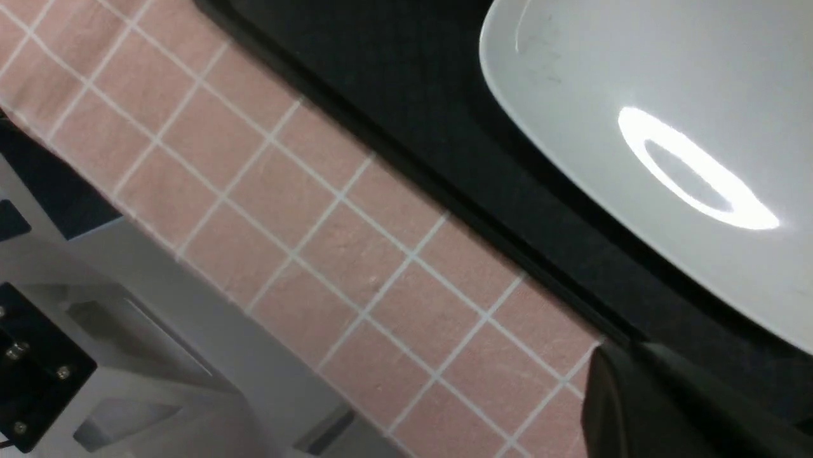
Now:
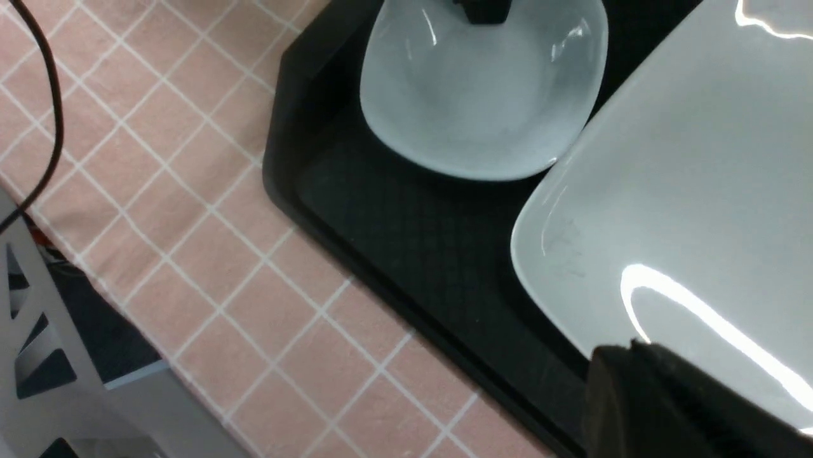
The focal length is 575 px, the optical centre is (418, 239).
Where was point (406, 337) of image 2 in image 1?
[367, 161]
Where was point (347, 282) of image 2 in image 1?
[296, 104]
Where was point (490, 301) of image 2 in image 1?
[456, 117]
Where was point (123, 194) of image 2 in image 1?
[27, 11]
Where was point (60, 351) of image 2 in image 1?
[7, 202]
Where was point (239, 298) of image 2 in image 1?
[176, 126]
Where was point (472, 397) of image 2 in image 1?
[440, 220]
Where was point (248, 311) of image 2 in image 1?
[189, 140]
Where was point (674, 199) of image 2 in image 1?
out of view
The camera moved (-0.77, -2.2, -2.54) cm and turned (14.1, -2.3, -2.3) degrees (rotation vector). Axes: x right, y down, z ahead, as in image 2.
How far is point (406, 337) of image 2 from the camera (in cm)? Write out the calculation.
In image 1: (367, 161)
Lens distortion: small
Corrected for the turn = (367, 161) rotated by (-14.1, 2.3, 2.3) degrees = (391, 302)
Parallax in y = 302 − 337 = -35 px
Pixels from centre = 302 − 239 = 63 px
Depth = (focal length × move down − pixels from centre × move ahead) ÷ parallax = (575 × (-2.2) − 63 × (-2.54)) ÷ (-35) = (-1265 − (-160.02)) ÷ (-35) = -1104.98 ÷ (-35) = 31.6 cm
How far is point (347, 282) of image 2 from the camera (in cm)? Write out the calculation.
In image 1: (296, 104)
Lens distortion: small
Corrected for the turn = (296, 104) rotated by (-14.1, 2.3, 2.3) degrees = (326, 244)
Parallax in y = 244 − 282 = -38 px
Pixels from centre = 244 − 239 = 5 px
Depth = (focal length × move down − pixels from centre × move ahead) ÷ parallax = (575 × (-2.2) − 5 × (-2.54)) ÷ (-38) = (-1265 − (-12.7)) ÷ (-38) = -1252.3 ÷ (-38) = 33.0 cm
